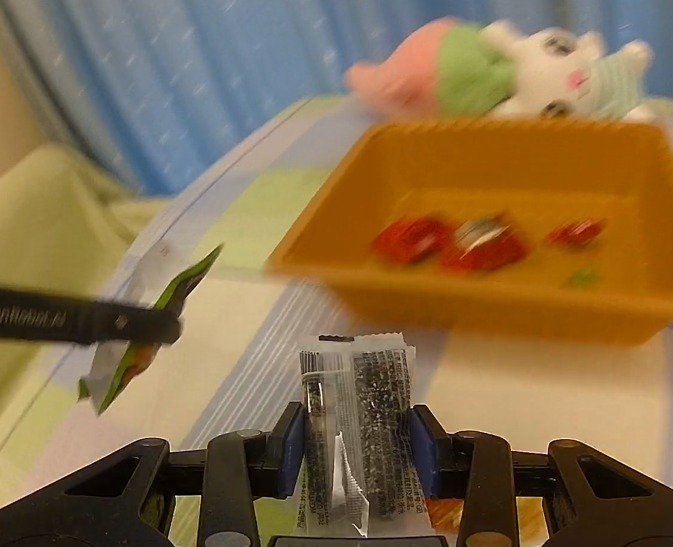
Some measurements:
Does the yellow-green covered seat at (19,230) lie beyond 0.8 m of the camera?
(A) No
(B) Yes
(B)
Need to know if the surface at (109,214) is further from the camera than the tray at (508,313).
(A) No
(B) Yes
(B)
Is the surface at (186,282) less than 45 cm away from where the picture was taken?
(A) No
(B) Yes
(B)
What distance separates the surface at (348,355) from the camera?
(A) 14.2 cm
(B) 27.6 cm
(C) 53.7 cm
(A)
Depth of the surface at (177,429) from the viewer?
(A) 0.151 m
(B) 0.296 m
(B)
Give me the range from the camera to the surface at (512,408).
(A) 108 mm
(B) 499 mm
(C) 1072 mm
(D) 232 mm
(D)
